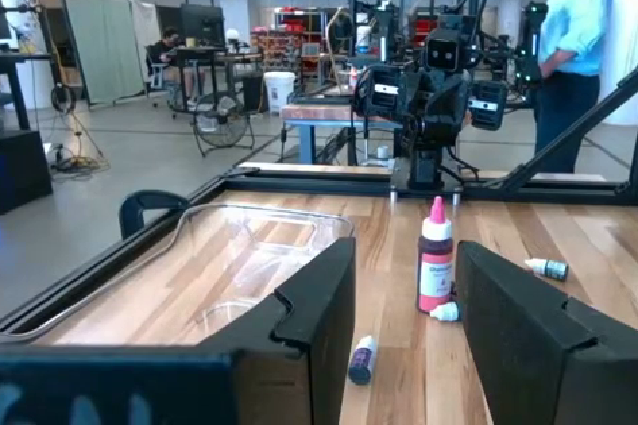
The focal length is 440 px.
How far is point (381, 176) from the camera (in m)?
0.826
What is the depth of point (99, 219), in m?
2.920
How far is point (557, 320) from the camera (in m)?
0.067
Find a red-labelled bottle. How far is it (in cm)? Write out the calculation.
Pixel: (435, 242)
Edge pixels: (435, 199), (435, 308)
Apparent size = 308 - 199 = 109 px
Physical size ~ 10.9 cm
Distance from the camera = focal length * physical size / apparent size = 440 * 10.9 / 109 = 44.0 cm
